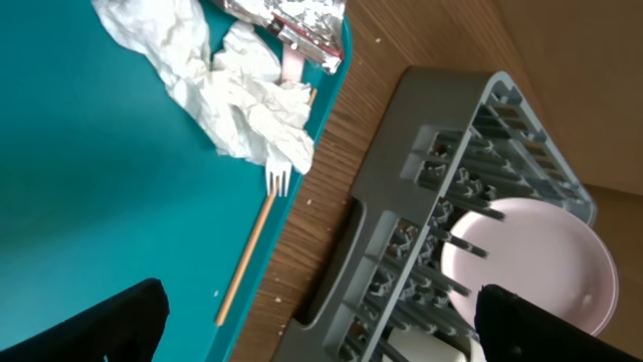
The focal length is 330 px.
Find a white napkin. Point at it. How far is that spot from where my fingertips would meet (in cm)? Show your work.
Where the fingertips would meet: at (319, 297), depth ≈ 9.5 cm
White napkin: at (251, 112), depth ≈ 23.6 cm
Forward = object depth - fingertip depth = 23.6 - 9.5 = 14.1 cm
Right of the fingertips ≈ -5.0 cm
Down from the fingertips ≈ -8.4 cm
Total distance = √(forward² + right² + down²) = √(14.1² + (-5.0)² + (-8.4)²) = 17.2 cm
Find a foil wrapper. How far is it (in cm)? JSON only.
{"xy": [304, 21], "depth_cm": 24.8}
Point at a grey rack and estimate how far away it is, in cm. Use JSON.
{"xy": [460, 129], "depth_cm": 30.1}
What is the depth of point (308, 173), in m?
0.333
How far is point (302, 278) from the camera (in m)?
0.365
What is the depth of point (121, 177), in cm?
23.4
